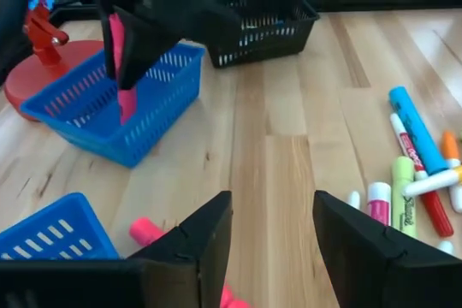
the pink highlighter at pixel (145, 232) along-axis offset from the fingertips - 80 mm
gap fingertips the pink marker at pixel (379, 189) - 151 mm
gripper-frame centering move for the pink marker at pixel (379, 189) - 96 mm to the right and 47 mm down
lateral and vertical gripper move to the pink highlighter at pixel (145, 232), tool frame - 89 mm to the left and 70 mm down
